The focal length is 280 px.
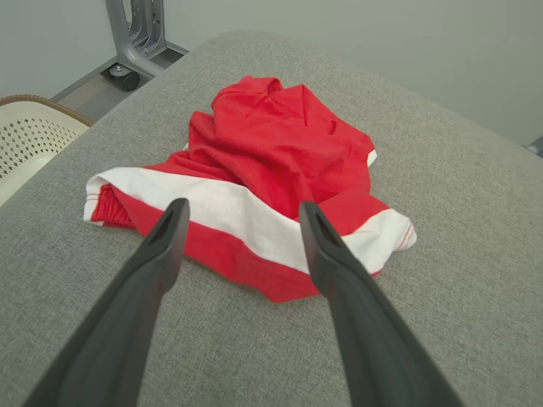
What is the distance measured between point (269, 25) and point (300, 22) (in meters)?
0.069

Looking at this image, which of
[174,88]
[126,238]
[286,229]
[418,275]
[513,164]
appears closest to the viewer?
[286,229]

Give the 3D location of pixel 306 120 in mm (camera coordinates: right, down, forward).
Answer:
(30, -71, 241)

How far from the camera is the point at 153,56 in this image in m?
0.693

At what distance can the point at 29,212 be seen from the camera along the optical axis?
0.167 m

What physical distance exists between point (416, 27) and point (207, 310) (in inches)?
23.38

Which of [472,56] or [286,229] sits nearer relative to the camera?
[286,229]

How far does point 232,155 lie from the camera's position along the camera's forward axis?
173 millimetres

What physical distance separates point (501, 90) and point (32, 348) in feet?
2.490

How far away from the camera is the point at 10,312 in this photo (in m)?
0.138

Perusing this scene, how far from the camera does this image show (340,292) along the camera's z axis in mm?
81

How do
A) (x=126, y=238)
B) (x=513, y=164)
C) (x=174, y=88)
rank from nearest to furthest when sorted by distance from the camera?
(x=126, y=238) → (x=174, y=88) → (x=513, y=164)

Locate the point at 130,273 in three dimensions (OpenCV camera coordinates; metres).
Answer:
(-0.038, 0.019, 0.070)

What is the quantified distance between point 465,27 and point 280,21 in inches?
13.09

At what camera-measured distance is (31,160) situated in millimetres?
543

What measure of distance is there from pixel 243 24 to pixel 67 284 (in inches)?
25.18

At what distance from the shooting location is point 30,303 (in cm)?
14.3

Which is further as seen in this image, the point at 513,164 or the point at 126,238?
the point at 513,164

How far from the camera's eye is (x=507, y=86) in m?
0.542

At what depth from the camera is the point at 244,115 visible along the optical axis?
0.188 metres

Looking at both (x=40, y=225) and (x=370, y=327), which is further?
(x=40, y=225)

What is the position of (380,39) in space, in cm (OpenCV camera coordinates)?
(21.0, -31.7, 54.3)

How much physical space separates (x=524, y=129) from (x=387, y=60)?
308mm
